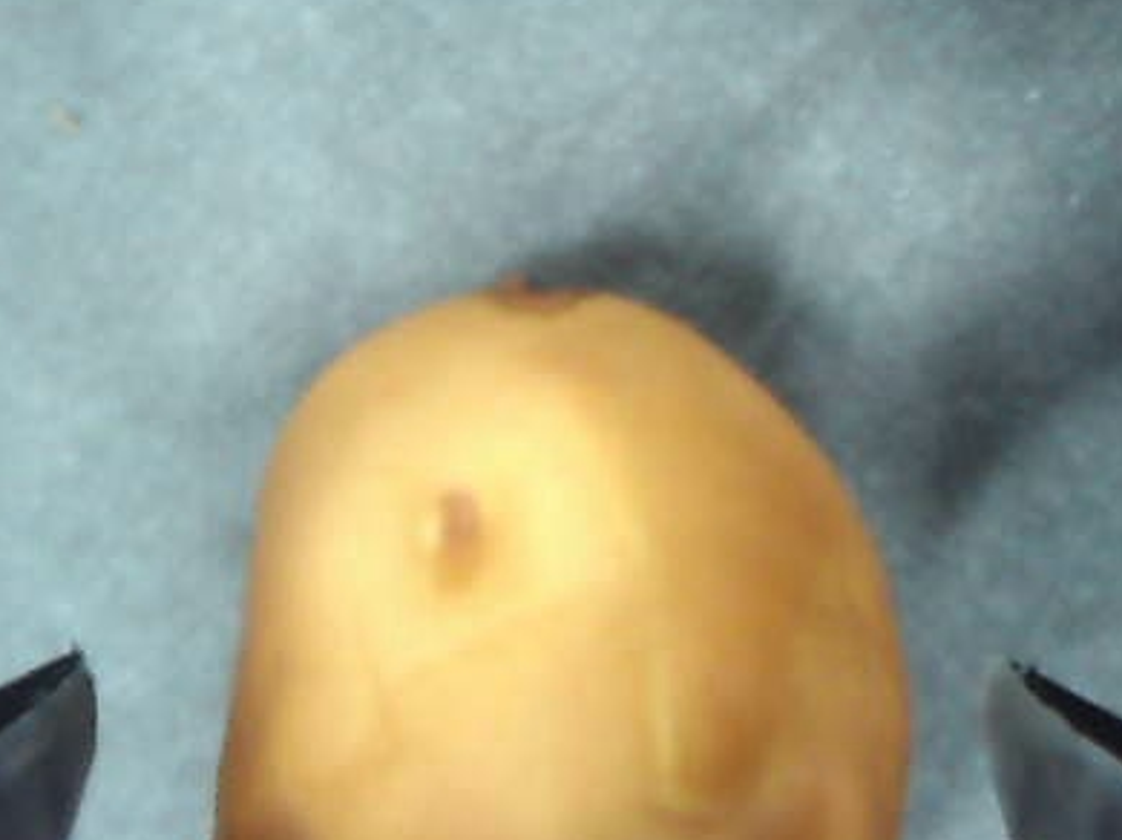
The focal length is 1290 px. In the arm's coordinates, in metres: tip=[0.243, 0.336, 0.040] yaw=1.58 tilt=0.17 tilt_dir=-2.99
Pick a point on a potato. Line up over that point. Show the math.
Potato: pixel (571, 723)
Spot straight below the gripper: (574, 750)
Error right in the picture ≈ 0.000 m
Error up in the picture ≈ 0.012 m
Picture right, in the arm's axes = (cos(yaw), sin(yaw)) = (cos(1.58), sin(1.58)) = (-0.009, 1.000)
Picture up, in the arm's axes = (-sin(yaw), cos(yaw)) = (-1.000, -0.009)
Move = error right × picture right + error up × picture up = 0.000 × (-0.009, 1.000) + 0.012 × (-1.000, -0.009) = (-0.012, 0.000) m
Target = tip + move = (0.243, 0.336) + (-0.012, 0.000) = (0.231, 0.336) m
Distance to move = √((-0.012)² + 0.000²) = 0.012 m
Lined up before moving (within 0.02 m)? 0.012 < 0.02, so yes
